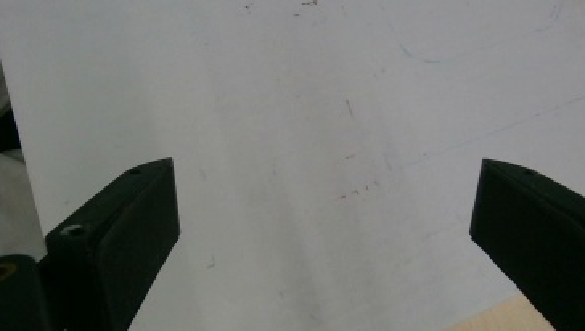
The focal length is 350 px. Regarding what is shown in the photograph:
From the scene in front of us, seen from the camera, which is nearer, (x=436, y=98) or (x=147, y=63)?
(x=147, y=63)

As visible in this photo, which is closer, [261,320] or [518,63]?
[261,320]

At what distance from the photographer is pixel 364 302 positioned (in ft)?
0.833

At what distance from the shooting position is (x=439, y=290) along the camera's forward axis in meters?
0.262

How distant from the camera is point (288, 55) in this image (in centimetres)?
27.9

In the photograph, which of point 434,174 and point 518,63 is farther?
point 518,63

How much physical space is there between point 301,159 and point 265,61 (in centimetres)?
8.4

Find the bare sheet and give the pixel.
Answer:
(298, 124)

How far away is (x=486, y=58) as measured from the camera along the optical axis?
0.301 meters

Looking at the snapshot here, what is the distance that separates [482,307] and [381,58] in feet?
0.686

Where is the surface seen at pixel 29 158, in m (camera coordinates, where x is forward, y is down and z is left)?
(0.243, -0.005, 0.185)

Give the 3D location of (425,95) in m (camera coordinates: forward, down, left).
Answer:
(0.288, -0.058, -0.110)

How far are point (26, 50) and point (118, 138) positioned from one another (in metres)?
0.097

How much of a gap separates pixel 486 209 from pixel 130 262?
86mm

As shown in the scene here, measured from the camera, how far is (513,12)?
313 millimetres

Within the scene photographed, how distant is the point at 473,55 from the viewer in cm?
30.0

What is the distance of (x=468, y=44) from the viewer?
30.2 centimetres

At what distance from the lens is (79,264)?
2.39 inches
